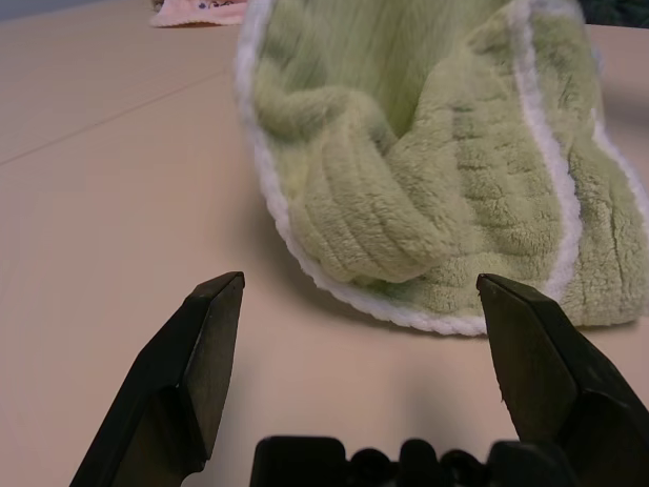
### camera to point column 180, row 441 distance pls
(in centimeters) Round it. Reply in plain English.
In camera coordinates, point column 180, row 441 has a depth of 8 centimeters.

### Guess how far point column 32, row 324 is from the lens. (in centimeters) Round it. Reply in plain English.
Point column 32, row 324 sits 20 centimeters from the camera.

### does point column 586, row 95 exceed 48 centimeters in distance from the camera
No

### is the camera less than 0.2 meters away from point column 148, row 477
Yes

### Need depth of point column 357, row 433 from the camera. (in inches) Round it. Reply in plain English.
The camera is separated from point column 357, row 433 by 6 inches.

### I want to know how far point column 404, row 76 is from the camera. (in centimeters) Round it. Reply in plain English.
From the viewpoint of this photo, point column 404, row 76 is 21 centimeters away.

